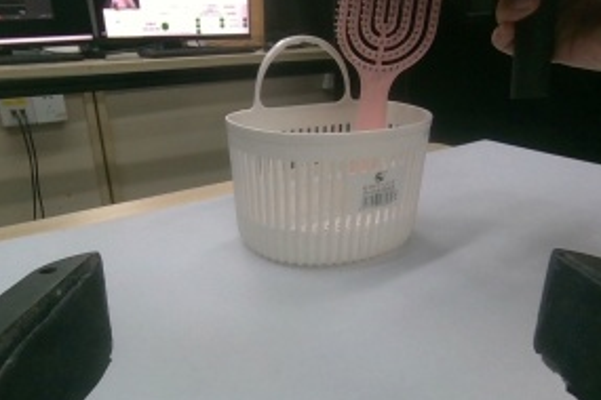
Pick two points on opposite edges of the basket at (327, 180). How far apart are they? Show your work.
Physical span ≈ 14.4 cm
Edge pixels: (229, 138), (423, 170)
Span in the image = √((423 − 229)² + (170 − 138)²) = 197 px
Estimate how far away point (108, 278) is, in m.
0.33
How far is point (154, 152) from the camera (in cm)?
153.7
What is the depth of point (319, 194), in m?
0.31
